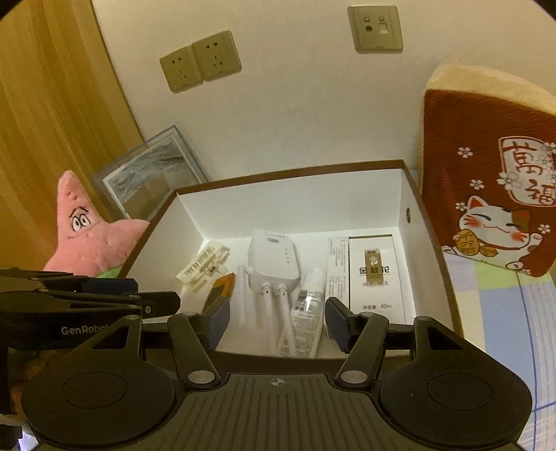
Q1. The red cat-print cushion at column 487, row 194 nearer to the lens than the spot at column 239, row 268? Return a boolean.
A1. true

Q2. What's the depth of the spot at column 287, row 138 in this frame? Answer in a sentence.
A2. In this image, the depth of the spot at column 287, row 138 is roughly 49.4 cm.

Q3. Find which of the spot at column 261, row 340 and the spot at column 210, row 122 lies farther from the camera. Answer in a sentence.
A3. Of the spot at column 261, row 340 and the spot at column 210, row 122, the more distant from the viewpoint is the spot at column 210, row 122.

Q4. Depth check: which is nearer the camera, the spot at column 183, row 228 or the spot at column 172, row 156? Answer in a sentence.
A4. Of the spot at column 183, row 228 and the spot at column 172, row 156, nearest the camera position is the spot at column 183, row 228.

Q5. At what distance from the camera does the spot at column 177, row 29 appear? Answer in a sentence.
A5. The image puts the spot at column 177, row 29 at a depth of 35.6 cm.

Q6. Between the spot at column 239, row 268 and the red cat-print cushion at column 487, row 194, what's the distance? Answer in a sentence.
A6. The 3D distance between the spot at column 239, row 268 and the red cat-print cushion at column 487, row 194 comes to 35.1 cm.

